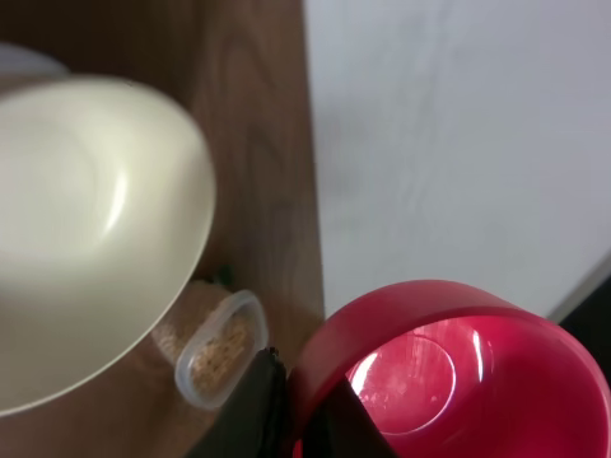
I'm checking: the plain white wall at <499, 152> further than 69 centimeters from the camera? no
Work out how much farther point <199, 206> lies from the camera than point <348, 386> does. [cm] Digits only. 17.6
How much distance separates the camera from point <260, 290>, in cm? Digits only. 63.3
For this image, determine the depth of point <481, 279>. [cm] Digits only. 55.8
